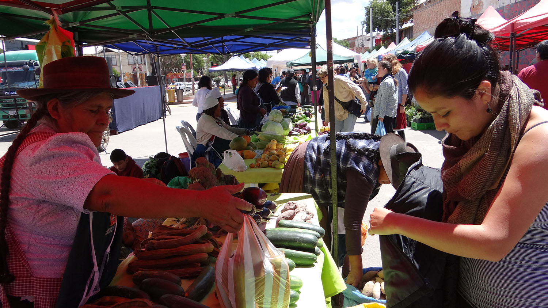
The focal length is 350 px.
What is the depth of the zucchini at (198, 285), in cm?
169.5
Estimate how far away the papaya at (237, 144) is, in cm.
498.0
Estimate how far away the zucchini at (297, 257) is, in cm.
201.6
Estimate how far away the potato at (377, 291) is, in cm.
284.2
